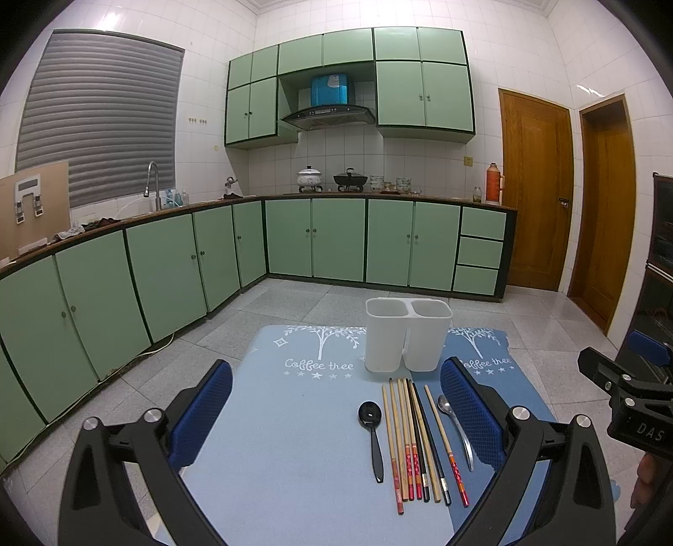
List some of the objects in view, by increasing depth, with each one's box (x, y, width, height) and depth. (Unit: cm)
1. black spoon: [358, 401, 26, 82], 35.1 cm
2. silver metal spoon: [437, 394, 37, 77], 36.2 cm
3. orange thermos: [486, 163, 15, 41], 163.8 cm
4. black range hood: [282, 104, 93, 27], 186.1 cm
5. white pot: [297, 165, 25, 22], 218.2 cm

